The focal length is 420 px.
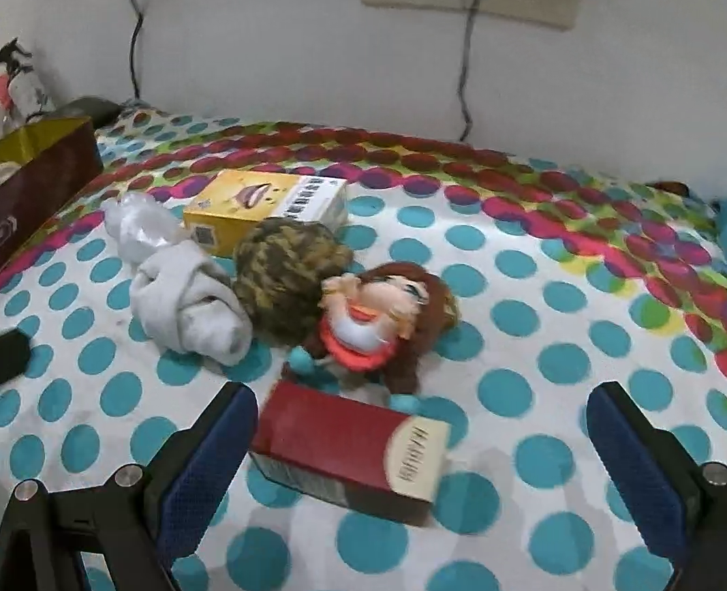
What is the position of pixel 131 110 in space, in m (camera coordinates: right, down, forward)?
(-0.300, -0.221, 0.433)

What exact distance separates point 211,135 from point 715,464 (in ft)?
1.41

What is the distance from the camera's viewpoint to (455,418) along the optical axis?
0.16 meters

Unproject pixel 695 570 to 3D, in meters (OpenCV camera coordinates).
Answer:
(0.049, 0.045, 0.039)

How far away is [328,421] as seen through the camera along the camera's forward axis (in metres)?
0.13

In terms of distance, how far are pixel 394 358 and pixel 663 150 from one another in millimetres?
304

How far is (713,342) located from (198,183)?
14.41 inches

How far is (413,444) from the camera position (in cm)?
12.3

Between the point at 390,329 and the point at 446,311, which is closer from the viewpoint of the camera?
the point at 390,329

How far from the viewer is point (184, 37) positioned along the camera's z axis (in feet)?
1.18

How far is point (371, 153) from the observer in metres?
0.33

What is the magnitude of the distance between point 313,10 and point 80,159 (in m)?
0.25

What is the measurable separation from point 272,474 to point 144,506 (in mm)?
74

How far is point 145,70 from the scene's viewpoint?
1.331ft

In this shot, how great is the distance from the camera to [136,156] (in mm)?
353

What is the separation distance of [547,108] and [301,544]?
1.105 ft

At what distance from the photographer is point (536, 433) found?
15.0cm

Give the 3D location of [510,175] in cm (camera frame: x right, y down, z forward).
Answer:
(11.1, -9.2, 29.7)

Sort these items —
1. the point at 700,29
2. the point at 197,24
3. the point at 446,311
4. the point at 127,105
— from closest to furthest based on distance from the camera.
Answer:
the point at 446,311 → the point at 700,29 → the point at 197,24 → the point at 127,105

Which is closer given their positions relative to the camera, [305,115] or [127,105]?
[305,115]

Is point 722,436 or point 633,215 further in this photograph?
point 633,215

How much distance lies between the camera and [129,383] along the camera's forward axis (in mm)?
175

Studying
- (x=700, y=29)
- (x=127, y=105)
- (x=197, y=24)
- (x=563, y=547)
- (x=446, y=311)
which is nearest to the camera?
(x=563, y=547)
